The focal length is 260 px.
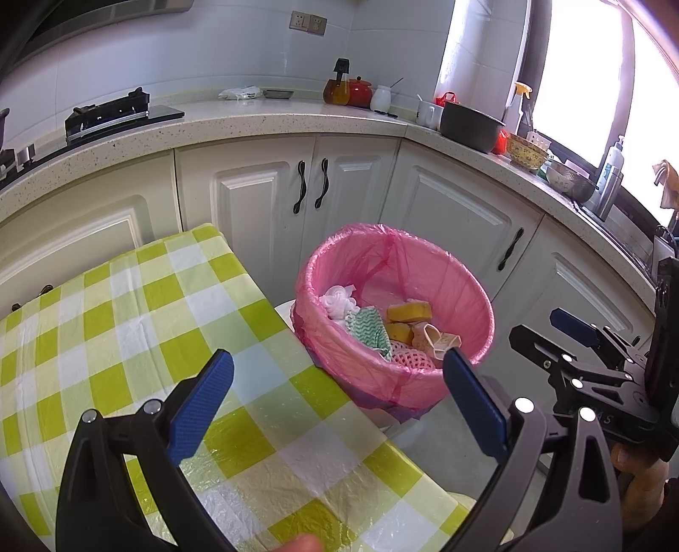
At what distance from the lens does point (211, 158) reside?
0.378m

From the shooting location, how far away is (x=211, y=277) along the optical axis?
345 mm

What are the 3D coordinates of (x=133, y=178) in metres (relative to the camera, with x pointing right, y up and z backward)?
(-0.321, 0.159, -0.295)

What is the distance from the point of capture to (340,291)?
36.7 cm

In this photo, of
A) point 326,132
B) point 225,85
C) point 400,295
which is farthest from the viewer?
point 225,85

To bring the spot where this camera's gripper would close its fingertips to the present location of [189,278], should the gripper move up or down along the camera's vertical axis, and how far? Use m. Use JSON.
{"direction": "up", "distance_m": 0.037}

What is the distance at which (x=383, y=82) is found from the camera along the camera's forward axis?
80.4 centimetres

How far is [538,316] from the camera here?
0.527m

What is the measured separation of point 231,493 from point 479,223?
0.706 m

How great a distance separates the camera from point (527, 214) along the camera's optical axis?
0.480 m

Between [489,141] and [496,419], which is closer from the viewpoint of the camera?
[496,419]

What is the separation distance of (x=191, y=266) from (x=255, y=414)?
0.804 feet

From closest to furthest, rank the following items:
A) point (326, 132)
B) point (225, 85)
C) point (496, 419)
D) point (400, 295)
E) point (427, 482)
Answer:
point (496, 419) < point (427, 482) < point (400, 295) < point (326, 132) < point (225, 85)

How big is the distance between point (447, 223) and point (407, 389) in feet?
1.837

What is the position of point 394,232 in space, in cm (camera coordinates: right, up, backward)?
(8.2, 6.8, -37.0)

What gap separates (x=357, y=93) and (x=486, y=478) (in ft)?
4.952

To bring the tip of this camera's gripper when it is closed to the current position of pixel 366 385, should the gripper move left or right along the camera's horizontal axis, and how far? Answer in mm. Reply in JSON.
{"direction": "right", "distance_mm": 27}

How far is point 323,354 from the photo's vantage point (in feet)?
0.877

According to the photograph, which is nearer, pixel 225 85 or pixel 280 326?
pixel 280 326

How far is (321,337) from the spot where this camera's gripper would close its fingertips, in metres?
0.121

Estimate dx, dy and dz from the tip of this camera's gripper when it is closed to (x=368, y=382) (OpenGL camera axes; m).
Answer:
(0.029, -0.062, -0.103)

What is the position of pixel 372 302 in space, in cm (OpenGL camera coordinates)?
(5.9, -4.0, -45.2)

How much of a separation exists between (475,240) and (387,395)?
0.532 meters

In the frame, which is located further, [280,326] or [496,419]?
[280,326]

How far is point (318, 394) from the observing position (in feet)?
0.825

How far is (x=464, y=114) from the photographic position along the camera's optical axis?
503mm

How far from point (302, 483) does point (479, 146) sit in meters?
0.751
